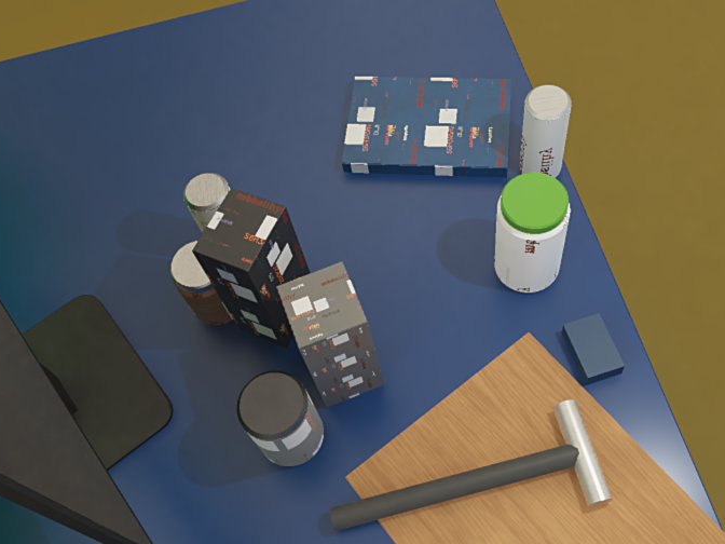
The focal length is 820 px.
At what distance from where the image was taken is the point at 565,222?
0.88 metres

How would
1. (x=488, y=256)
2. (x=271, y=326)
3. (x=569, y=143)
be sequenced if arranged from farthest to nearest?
(x=569, y=143) → (x=488, y=256) → (x=271, y=326)

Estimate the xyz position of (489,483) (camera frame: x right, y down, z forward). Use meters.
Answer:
(0.133, 0.222, 0.862)

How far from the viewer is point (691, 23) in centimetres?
211.6

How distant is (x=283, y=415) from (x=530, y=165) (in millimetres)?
448

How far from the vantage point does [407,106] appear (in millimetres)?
1115

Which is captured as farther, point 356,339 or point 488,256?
point 488,256

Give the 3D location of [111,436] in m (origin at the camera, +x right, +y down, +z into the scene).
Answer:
(-0.288, 0.189, 0.951)

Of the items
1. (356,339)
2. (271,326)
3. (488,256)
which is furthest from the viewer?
(488,256)

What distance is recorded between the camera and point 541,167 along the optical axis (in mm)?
1023

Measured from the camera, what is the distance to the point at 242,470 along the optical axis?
92.4 cm

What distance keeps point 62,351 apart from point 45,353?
2.0 centimetres

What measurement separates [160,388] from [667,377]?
1.12 m

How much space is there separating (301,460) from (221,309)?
0.20m

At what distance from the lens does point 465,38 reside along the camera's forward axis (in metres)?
1.19

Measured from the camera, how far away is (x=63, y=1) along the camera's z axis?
7.966ft

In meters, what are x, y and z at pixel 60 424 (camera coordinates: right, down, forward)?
(-0.282, 0.143, 0.776)

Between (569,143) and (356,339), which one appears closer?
(356,339)

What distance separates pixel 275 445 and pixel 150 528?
18.7 centimetres

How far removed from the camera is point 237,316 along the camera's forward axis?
963 mm

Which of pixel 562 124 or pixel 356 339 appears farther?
pixel 562 124

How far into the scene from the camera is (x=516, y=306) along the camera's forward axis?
0.98 metres

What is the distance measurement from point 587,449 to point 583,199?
1136mm
